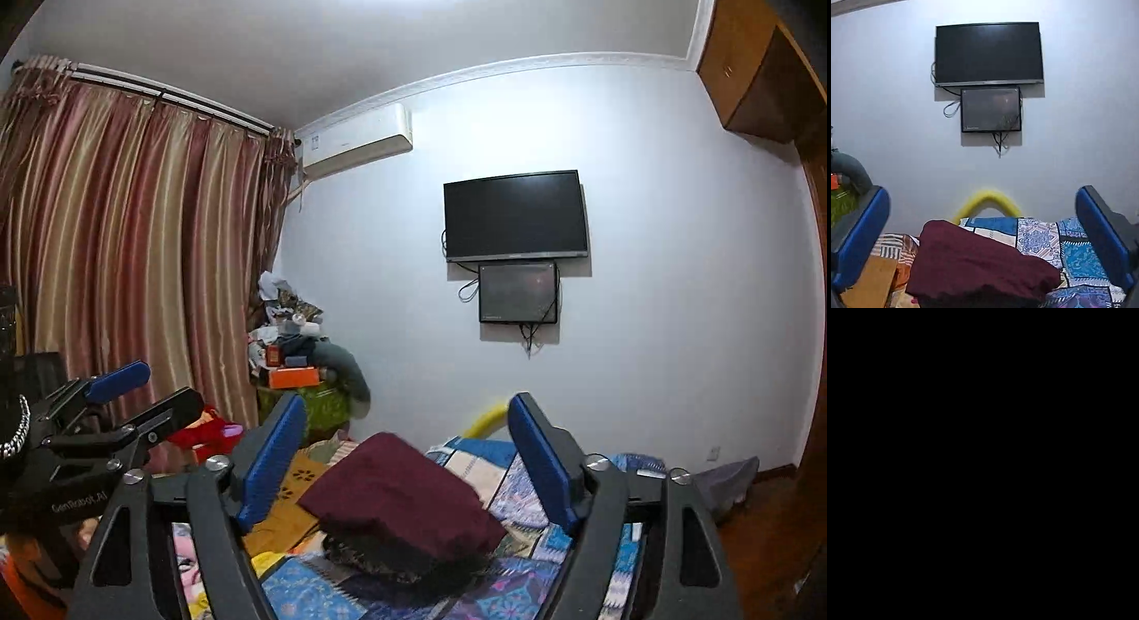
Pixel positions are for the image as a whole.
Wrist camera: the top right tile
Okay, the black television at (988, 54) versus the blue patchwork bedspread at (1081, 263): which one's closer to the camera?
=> blue patchwork bedspread
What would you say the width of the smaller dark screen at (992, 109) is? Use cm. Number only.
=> 38.8
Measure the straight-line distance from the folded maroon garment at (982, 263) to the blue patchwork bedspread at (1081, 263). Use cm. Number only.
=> 45.6
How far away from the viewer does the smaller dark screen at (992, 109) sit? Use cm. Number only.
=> 159.0
